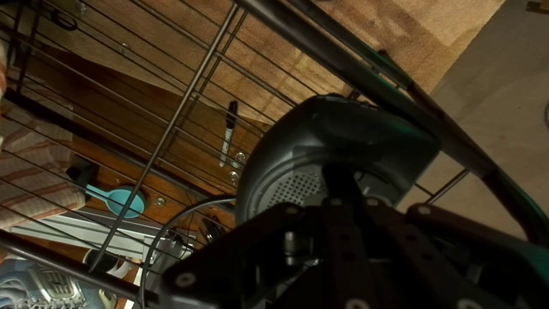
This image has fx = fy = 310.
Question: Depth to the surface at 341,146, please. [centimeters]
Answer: That's 16.8 centimeters.

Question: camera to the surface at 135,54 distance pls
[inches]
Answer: Roughly 19.1 inches.

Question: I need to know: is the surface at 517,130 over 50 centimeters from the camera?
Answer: Yes

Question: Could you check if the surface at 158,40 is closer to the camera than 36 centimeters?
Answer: No

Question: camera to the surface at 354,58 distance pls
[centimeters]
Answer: About 18.5 centimeters.

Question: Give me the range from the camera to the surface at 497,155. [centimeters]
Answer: 135.9 centimeters or so.

